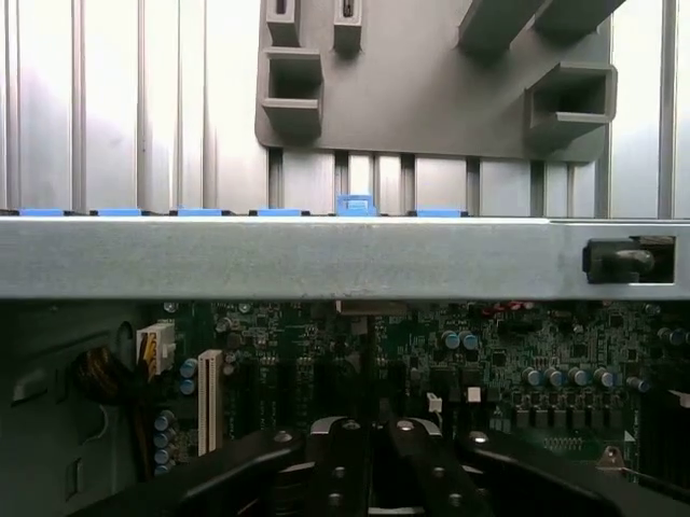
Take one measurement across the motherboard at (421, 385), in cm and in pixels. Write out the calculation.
Real span ≈ 27.4 cm
Endpoints: (160, 387), (649, 384)
Span in the image = √((649 − 160)² + (387 − 384)²) = 489 px
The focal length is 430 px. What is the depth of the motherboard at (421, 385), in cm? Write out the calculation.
Depth = focal length × real span ÷ span in the image = 430 × 27.4 ÷ 489 = 24.1 cm
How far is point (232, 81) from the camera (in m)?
0.254
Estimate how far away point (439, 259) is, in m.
0.087
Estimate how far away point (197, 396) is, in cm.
23.2
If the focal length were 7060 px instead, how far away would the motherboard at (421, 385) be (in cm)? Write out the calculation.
Depth = focal length × real span ÷ span in the image = 7060 × 27.4 ÷ 489 = 395.6 cm
